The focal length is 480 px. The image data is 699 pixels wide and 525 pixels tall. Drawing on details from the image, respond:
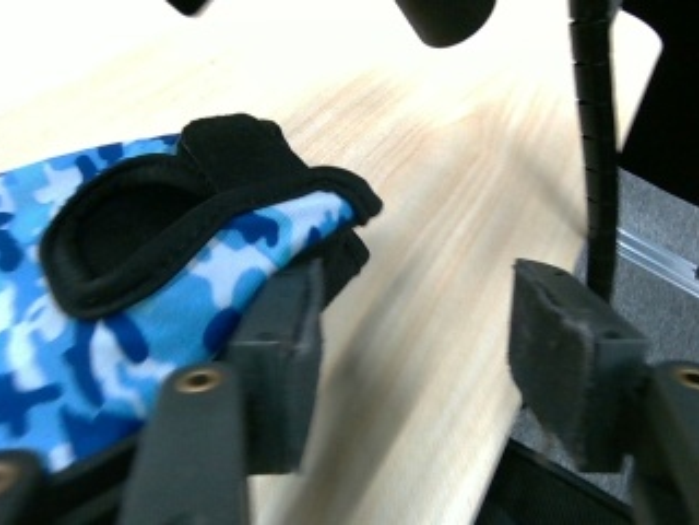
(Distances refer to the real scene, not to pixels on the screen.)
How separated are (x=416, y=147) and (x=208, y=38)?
0.100 metres

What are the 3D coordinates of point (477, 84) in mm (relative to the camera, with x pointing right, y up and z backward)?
(61, 85, -222)

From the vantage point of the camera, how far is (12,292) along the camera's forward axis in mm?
105

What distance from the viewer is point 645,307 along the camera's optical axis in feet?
3.347

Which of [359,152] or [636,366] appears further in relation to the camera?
[359,152]

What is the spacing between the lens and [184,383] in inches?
2.58

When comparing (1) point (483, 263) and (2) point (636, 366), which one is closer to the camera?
(2) point (636, 366)

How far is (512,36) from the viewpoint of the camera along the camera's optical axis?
253 millimetres

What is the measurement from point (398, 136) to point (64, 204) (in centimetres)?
12.1

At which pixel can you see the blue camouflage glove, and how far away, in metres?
[81,296], 0.094 metres

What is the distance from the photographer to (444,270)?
158 millimetres

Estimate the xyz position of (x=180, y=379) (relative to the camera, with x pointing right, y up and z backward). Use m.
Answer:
(-0.023, -0.016, -0.066)

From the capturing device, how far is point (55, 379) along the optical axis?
0.302ft

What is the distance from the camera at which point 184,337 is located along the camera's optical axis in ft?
0.295

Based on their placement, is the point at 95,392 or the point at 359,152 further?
the point at 359,152

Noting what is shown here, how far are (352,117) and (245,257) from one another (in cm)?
11.8

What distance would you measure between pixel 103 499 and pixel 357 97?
0.567 feet

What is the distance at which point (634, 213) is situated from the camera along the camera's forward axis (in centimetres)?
116.4
